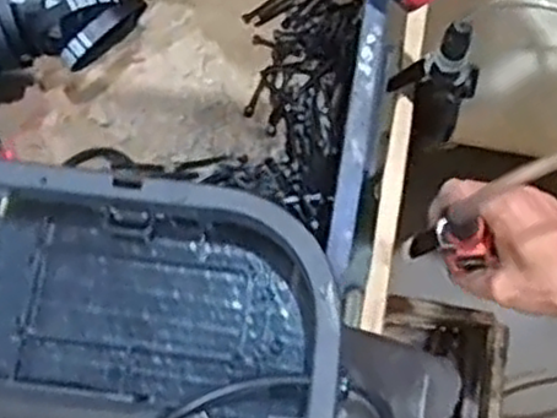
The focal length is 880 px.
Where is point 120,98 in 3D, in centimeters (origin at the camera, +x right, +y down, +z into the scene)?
(-15.1, -10.6, 84.4)

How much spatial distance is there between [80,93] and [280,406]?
474mm

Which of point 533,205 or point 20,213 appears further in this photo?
point 533,205

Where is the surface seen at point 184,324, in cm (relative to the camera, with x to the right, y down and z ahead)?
(-5.2, 6.4, 49.7)

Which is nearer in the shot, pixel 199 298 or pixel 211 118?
pixel 199 298

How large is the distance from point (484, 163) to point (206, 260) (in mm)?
878

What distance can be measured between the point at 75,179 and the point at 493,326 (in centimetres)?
42.1

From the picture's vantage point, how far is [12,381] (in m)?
0.493

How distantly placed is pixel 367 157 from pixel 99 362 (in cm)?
27.7

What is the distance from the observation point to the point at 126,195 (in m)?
0.478

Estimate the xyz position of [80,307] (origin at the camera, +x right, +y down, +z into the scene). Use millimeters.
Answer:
(-110, 54, 500)

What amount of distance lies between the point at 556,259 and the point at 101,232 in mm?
294

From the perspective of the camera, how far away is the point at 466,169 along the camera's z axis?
4.328 feet

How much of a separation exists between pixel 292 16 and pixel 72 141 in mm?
240

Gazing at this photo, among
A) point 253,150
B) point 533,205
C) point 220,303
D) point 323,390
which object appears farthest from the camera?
point 253,150

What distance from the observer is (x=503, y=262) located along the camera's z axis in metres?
0.606

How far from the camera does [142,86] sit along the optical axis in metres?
0.845

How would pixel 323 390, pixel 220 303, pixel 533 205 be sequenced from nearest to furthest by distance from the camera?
1. pixel 323 390
2. pixel 220 303
3. pixel 533 205

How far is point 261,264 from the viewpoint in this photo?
0.500 m

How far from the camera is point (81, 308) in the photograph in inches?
19.69

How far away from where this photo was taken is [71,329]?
1.628 ft

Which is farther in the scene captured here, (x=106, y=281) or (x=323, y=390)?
(x=106, y=281)

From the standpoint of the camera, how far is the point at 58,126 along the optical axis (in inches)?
32.83
